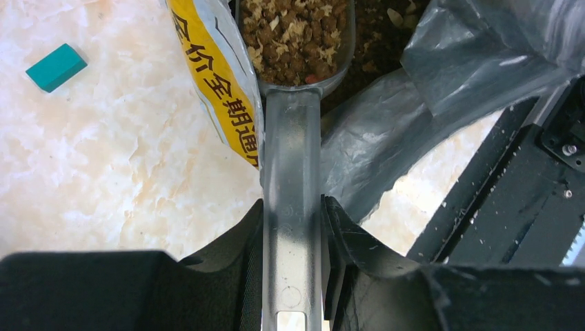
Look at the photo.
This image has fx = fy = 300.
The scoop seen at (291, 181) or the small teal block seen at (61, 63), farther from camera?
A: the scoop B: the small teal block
B
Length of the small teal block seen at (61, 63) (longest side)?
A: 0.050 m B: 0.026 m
A
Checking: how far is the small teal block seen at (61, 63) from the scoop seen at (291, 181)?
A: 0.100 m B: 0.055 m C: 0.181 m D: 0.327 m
D
